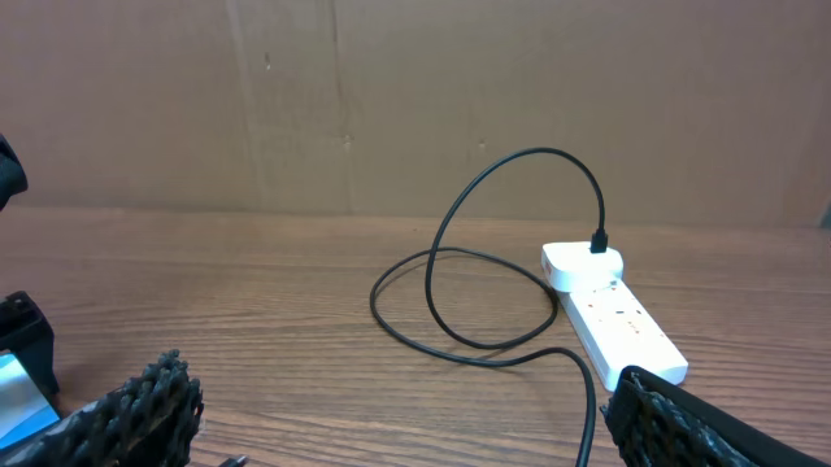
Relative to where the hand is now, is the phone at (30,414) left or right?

left

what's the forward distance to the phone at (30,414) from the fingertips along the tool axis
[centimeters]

13.6 cm

